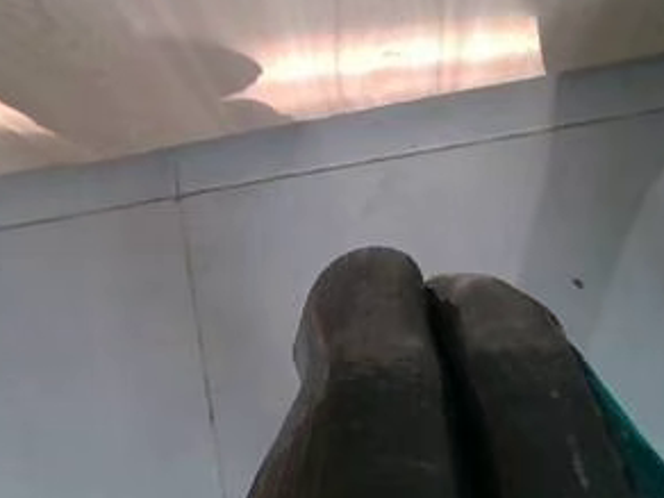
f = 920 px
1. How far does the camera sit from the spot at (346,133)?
Approx. 66.1 centimeters
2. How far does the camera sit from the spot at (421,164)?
Approx. 65.7 centimeters
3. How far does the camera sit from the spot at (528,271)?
Approx. 64.7 centimeters
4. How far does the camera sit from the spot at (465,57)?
Approx. 56.9 centimeters
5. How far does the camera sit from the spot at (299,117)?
Approx. 63.2 centimeters
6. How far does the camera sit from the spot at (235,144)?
Approx. 66.6 centimeters
